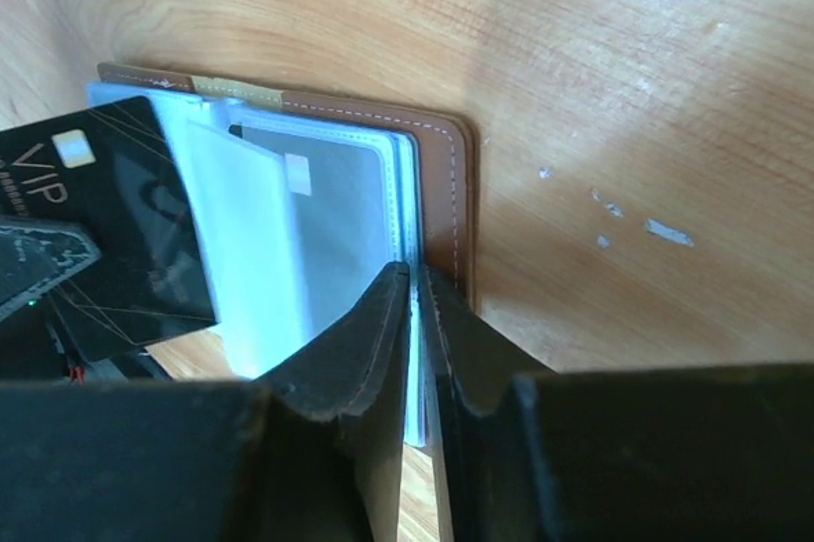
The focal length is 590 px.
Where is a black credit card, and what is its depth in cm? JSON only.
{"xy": [79, 168], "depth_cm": 19.2}
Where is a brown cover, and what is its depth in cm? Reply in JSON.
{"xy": [440, 131], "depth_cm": 13.1}
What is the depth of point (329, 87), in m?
0.152
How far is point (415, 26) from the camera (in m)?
0.129
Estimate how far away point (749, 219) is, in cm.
10.0
